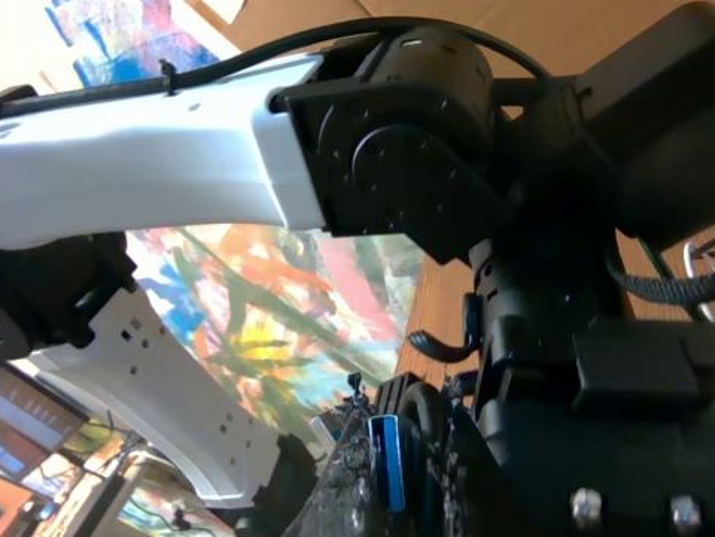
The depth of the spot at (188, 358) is 368 mm.
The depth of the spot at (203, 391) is 376 mm.
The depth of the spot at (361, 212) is 164 mm.
